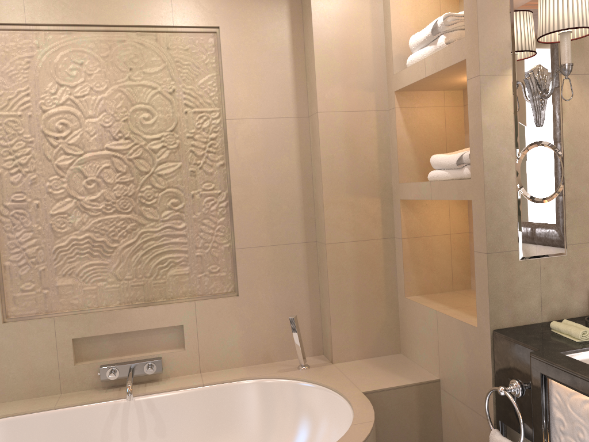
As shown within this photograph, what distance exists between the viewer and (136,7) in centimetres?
237

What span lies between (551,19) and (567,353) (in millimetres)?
1082

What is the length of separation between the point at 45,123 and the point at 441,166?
1785mm

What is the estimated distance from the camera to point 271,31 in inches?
99.9

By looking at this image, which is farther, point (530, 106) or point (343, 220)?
point (343, 220)

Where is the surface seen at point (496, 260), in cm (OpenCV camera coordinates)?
(74, 15, 187)

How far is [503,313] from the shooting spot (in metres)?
1.88

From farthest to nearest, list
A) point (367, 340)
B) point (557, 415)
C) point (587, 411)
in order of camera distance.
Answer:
point (367, 340) > point (557, 415) > point (587, 411)

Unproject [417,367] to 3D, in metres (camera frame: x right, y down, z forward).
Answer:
(0.58, 0.69, 2.41)

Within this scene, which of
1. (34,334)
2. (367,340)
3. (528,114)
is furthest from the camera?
(367,340)

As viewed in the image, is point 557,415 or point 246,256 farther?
point 246,256

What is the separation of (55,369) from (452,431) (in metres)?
1.80

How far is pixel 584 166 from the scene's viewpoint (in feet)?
6.38

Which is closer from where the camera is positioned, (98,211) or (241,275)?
(98,211)

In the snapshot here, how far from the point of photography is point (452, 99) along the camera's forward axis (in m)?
2.55

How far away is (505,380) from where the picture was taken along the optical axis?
1.81 metres

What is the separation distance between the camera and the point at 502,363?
182 cm

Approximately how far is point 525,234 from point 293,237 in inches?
44.3

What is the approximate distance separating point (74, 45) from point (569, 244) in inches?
89.6

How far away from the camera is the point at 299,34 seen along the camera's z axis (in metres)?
2.57

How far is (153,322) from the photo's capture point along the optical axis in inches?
96.8

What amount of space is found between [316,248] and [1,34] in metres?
1.76

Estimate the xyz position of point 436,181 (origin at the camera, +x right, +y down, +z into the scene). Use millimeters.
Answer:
(602, -166, 2155)
